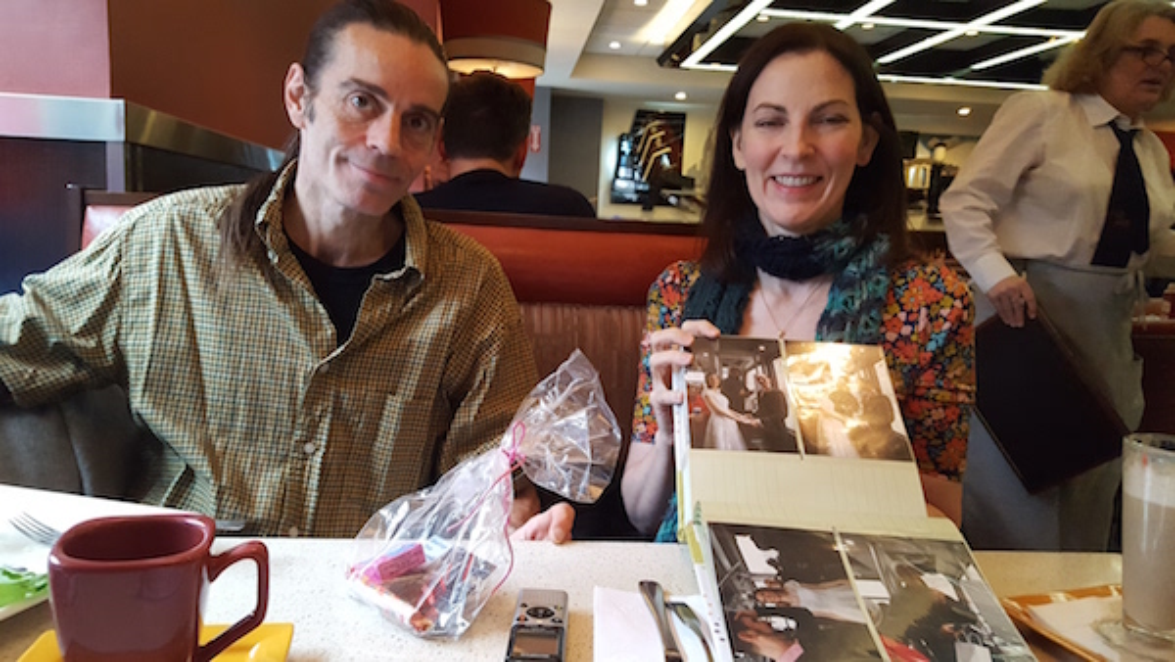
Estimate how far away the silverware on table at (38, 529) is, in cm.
75.7
